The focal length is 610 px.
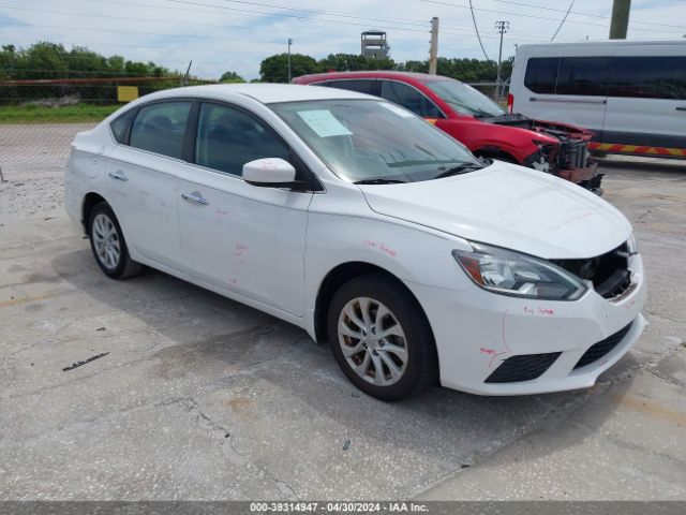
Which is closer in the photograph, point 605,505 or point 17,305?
point 605,505

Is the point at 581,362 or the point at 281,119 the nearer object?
the point at 581,362

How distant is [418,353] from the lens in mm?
2969

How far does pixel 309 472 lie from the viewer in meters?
2.70

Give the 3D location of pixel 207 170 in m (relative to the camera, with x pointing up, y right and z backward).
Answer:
(0.58, -0.90, -4.05)

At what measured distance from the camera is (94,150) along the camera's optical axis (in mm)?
5102

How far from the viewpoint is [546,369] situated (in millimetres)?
2873

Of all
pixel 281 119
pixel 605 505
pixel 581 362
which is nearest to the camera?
pixel 605 505

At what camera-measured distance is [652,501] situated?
8.23 feet

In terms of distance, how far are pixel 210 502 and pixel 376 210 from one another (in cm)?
157

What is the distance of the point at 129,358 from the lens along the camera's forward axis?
149 inches

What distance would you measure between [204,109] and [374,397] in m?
2.29

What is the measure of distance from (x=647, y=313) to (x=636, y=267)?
1.25m

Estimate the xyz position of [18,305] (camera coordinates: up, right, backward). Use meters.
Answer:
(-0.36, -2.47, -4.64)

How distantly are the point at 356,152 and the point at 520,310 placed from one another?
1465mm

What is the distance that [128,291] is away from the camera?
4930mm

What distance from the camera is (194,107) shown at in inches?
167

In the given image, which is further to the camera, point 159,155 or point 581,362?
point 159,155

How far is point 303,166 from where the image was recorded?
347cm

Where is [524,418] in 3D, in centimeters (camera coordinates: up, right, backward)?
(-83, 93, -312)

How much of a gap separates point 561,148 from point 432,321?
542 cm

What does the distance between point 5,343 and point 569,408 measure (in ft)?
11.5

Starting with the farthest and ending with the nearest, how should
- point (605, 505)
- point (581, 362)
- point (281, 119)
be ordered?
point (281, 119)
point (581, 362)
point (605, 505)
